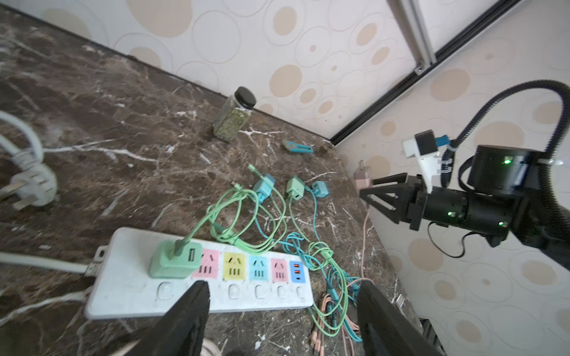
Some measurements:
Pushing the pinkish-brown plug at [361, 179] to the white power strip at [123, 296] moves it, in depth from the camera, closer
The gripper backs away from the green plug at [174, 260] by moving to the right.
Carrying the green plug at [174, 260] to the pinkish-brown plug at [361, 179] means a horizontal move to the right in the frame.
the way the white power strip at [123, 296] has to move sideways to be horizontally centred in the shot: right.
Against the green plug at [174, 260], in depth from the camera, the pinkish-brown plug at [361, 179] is farther.
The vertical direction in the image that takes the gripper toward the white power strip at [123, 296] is down.
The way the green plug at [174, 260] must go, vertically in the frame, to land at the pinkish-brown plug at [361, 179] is up.
